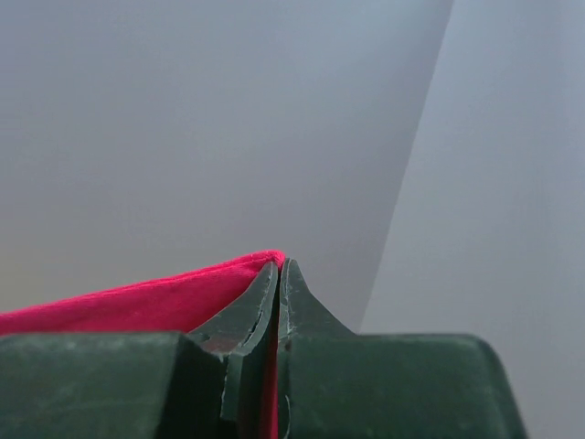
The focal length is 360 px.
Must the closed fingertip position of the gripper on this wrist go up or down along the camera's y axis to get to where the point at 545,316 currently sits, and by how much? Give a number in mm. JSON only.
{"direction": "down", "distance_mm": 77}

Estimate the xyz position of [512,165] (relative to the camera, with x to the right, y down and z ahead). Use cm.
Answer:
(26.2, -6.9, 43.0)

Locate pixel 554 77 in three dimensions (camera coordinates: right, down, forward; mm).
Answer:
(279, -155, 383)

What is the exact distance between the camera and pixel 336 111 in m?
0.653

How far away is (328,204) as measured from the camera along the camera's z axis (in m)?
0.727

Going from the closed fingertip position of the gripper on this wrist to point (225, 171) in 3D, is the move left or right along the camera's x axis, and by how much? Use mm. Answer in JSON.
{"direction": "left", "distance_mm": 123}

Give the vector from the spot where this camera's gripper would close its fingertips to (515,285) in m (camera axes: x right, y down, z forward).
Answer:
(0.256, 0.053, 0.255)

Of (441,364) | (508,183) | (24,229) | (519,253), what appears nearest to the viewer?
(441,364)

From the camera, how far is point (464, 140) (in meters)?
0.528

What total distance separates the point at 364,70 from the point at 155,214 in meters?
0.465

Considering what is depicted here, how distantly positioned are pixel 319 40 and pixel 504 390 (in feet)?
2.145

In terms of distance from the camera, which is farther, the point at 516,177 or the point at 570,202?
the point at 516,177

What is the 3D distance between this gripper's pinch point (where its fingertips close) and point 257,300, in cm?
4.9

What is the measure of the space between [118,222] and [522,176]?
662mm

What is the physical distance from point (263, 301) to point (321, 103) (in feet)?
1.954

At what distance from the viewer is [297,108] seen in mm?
643

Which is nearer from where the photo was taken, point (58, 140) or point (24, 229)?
point (58, 140)

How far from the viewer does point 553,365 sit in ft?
1.149

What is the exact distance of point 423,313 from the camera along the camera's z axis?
1.923ft

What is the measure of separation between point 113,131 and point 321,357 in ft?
2.267

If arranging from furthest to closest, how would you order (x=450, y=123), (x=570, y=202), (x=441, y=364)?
(x=450, y=123)
(x=570, y=202)
(x=441, y=364)

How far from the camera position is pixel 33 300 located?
74.1 centimetres

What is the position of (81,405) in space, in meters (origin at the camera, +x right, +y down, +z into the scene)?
(-0.018, 0.016, 0.030)

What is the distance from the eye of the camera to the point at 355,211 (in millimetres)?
741

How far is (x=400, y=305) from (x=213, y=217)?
39.3 cm

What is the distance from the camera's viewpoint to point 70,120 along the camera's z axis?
0.608 meters

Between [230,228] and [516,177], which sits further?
[230,228]
